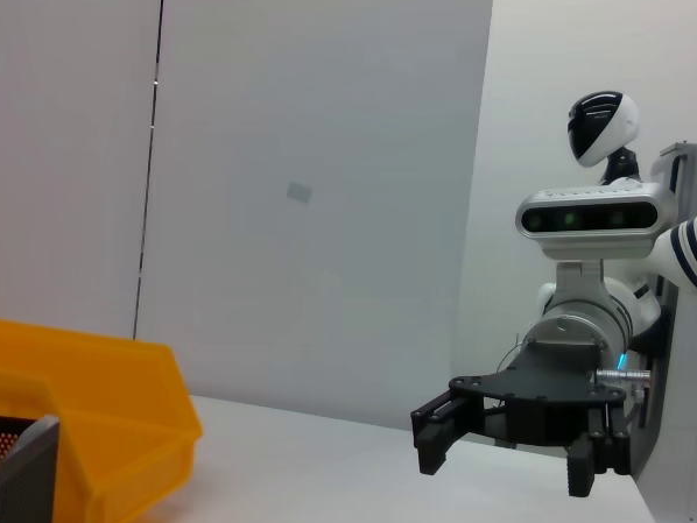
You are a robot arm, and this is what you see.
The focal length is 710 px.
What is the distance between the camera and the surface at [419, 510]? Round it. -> 58 cm
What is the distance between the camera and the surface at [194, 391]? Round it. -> 88 cm
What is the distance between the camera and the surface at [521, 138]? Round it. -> 245 cm
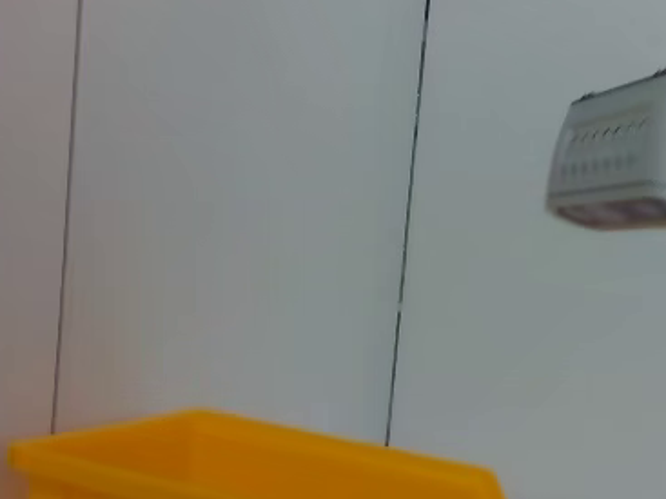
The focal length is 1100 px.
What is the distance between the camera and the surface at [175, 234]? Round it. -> 63 cm
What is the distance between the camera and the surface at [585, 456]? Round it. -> 84 cm
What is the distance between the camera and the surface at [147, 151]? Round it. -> 60 cm
